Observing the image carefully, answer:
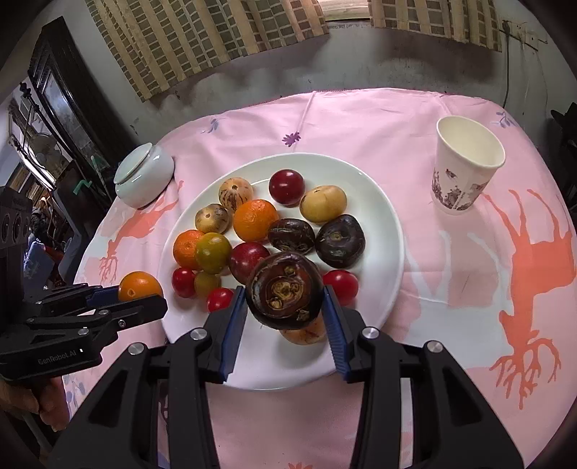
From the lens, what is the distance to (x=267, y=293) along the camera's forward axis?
0.361 feet

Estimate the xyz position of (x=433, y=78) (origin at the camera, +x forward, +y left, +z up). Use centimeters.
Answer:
(55.0, -57.0, 61.0)

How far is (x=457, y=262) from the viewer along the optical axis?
162 mm

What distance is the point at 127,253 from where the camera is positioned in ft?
1.054

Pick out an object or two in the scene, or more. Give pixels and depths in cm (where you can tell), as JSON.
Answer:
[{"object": "dark purple-brown fruit", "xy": [285, 290], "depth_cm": 11.0}, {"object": "tan fruit", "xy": [303, 334]}]

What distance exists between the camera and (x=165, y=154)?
37.7 cm

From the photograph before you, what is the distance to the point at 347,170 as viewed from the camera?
22.7 centimetres

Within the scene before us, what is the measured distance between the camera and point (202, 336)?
76 millimetres

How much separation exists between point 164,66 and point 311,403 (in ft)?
3.727

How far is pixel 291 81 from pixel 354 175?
2.564 ft

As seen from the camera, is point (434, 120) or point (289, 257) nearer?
point (289, 257)

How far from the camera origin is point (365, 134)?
0.281 m

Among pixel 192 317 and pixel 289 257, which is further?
pixel 192 317

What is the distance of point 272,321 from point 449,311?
0.154 m

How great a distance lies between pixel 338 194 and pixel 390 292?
0.324 ft

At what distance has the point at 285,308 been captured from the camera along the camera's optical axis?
0.107 m

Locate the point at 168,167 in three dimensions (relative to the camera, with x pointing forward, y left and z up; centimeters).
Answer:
(37.7, 23.2, 13.4)

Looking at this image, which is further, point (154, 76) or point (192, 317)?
point (154, 76)
